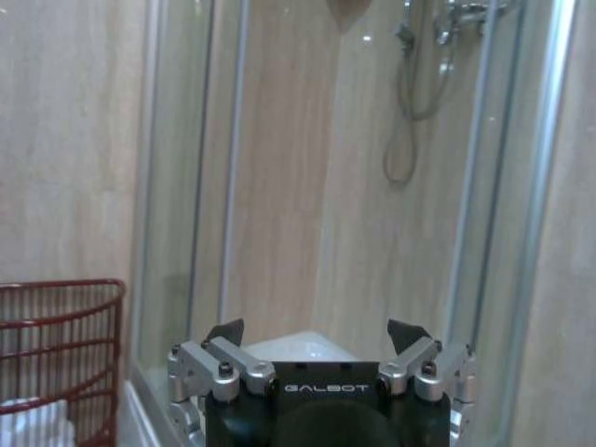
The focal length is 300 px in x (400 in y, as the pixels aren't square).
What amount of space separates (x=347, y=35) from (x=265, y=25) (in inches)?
18.45

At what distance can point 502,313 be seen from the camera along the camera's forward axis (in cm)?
96.2

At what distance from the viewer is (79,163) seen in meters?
0.869

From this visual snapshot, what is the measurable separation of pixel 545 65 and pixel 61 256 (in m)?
1.487

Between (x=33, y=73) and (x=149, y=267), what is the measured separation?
18.66 inches

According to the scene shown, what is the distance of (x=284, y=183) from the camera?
1.374 m

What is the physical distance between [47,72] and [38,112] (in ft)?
0.274

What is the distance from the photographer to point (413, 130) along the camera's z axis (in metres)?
1.217

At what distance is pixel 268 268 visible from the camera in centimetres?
136.3

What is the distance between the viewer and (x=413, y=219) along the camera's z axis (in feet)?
3.928

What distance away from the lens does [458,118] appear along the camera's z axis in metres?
1.100

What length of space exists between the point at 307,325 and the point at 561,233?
1.062 metres

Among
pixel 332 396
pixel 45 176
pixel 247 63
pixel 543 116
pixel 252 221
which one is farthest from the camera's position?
pixel 252 221

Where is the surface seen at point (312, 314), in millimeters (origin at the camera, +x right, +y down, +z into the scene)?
(61, 337, 1563)

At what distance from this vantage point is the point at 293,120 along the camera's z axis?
1.367m

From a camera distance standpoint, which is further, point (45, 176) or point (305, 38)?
point (305, 38)

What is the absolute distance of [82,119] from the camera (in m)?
0.861

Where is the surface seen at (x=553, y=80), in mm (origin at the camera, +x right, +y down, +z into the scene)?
(741, -321, 885)

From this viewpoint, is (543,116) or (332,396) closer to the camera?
(332,396)

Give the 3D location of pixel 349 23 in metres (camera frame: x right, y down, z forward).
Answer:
(0.240, -0.744, 1.480)

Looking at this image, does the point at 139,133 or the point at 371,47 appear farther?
the point at 371,47

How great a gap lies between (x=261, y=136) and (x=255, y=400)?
46.96 inches

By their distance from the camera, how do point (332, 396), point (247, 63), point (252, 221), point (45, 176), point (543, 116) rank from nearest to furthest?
point (332, 396) → point (45, 176) → point (543, 116) → point (247, 63) → point (252, 221)
